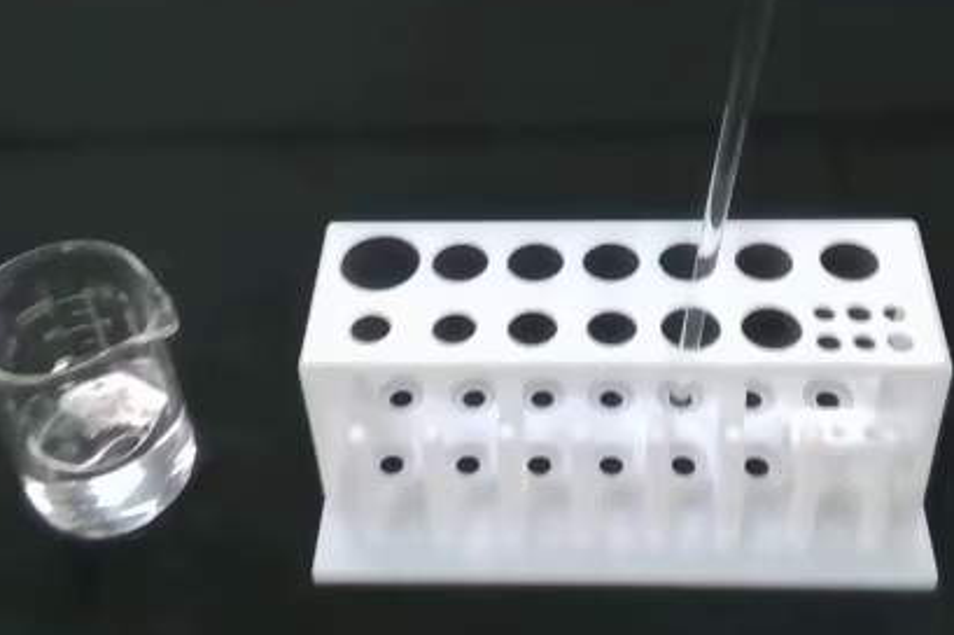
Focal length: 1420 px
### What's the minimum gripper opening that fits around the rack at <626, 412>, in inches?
5.3 in

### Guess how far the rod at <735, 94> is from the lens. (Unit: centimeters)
47.2 cm

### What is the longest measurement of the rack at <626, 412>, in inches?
8.9 in

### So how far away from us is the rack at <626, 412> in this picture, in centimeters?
51.3 cm

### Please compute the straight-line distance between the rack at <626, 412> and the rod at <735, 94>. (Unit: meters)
0.126 m

